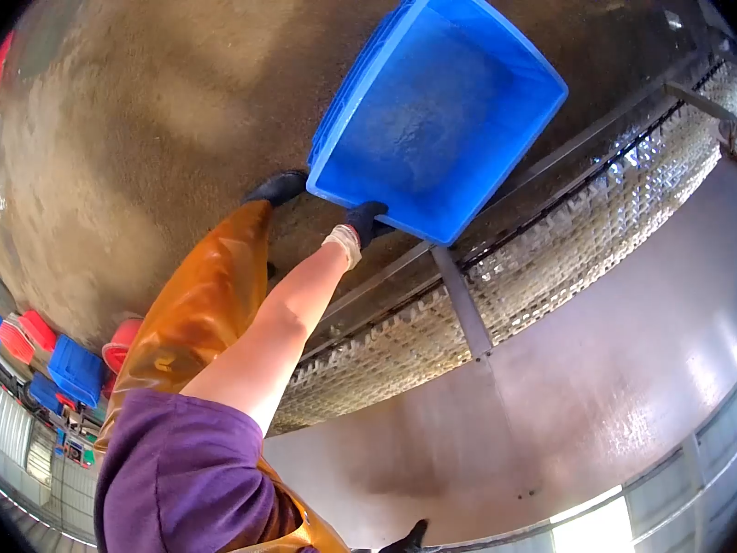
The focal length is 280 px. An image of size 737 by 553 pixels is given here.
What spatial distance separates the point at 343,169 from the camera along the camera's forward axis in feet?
1.881

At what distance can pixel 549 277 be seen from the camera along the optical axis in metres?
0.920

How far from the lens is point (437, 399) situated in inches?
23.26

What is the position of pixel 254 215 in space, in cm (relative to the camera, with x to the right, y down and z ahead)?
(-28.7, -15.3, 66.3)

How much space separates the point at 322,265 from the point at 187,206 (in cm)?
77.0

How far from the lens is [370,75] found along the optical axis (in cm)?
51.8

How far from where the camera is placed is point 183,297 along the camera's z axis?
1.442 ft

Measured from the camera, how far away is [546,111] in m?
0.418

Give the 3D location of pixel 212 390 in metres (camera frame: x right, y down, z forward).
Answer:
(-0.120, 0.088, 0.182)

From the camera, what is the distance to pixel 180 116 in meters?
0.619

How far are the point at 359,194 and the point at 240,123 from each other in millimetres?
460

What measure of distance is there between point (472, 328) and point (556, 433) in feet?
1.072

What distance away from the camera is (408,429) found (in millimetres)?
592

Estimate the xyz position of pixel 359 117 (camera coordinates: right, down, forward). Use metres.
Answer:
(-0.022, -0.357, 0.565)

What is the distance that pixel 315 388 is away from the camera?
1302mm
